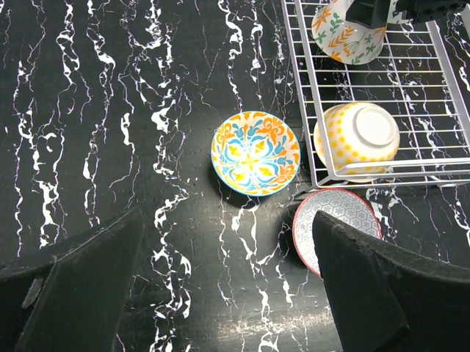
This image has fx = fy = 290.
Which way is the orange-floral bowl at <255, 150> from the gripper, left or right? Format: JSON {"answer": "right"}
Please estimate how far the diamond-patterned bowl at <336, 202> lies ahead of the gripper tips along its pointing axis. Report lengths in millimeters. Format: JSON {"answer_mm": 151}
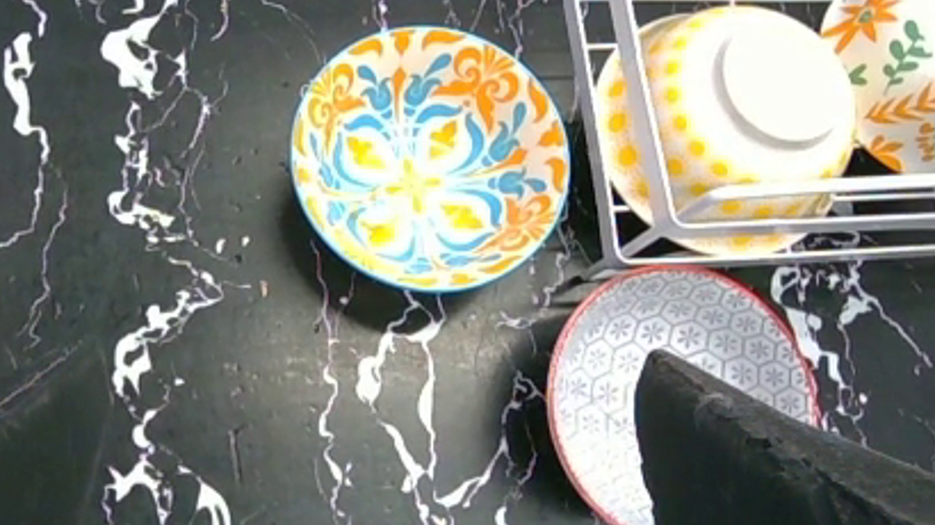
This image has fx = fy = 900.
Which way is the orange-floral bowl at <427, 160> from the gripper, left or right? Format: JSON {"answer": "right"}
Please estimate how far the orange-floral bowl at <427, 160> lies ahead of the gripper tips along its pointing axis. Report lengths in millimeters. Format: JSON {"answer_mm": 227}
